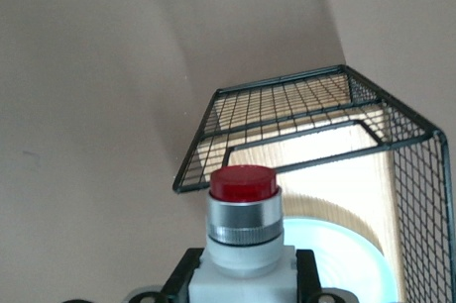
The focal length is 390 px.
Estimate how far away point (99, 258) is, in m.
0.515
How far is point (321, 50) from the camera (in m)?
0.439
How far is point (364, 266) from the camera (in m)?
0.337
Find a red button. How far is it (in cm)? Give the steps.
Location: (244, 183)
Opposite edges: (210, 184), (276, 184)
Size in the image = 276 − 210 = 66 px
Real size ≈ 2.2 cm
Depth = focal length × real size / size in the image = 390 × 2.2 / 66 = 13.0 cm
